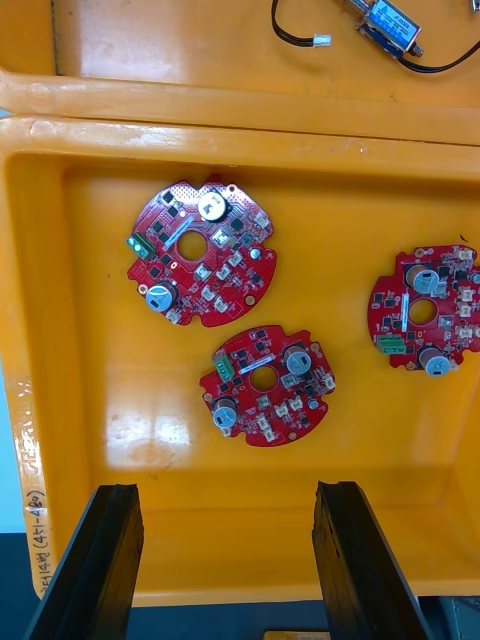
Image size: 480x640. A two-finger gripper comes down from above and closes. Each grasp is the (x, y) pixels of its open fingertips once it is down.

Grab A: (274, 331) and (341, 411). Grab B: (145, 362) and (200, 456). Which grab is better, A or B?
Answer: A

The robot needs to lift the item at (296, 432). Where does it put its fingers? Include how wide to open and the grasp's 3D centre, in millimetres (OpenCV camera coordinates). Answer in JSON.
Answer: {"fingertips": [[205, 356], [263, 448]], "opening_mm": 90, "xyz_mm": [4, 69, 285]}

